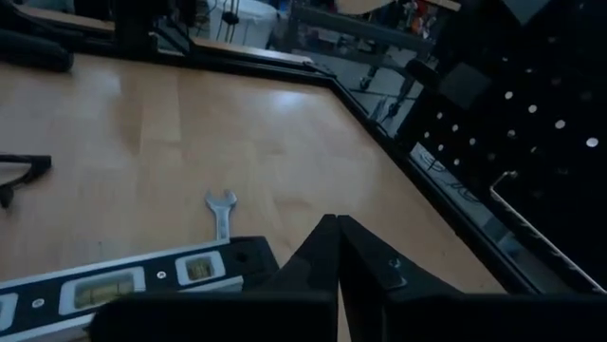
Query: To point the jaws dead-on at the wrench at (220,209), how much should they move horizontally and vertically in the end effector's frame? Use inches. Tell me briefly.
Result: Shift 3.6 inches left and 3.1 inches down.
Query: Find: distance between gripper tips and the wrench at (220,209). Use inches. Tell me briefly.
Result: Distance from the fingertips to the wrench at (220,209): 8.1 inches.
